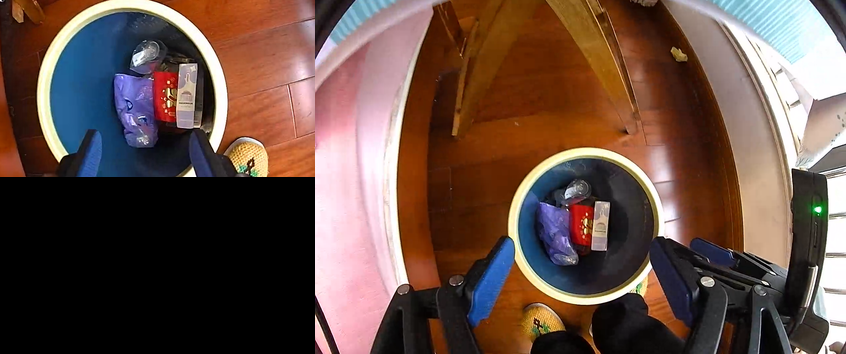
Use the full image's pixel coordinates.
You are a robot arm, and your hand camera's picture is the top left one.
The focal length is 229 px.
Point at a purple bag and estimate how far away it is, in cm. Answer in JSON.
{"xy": [135, 113], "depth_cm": 40.1}
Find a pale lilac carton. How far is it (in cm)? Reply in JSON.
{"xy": [186, 97], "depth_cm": 38.9}
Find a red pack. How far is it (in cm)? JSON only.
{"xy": [165, 98], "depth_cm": 40.7}
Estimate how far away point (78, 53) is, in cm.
31.6
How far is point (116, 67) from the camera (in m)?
0.427
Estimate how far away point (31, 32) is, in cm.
59.8
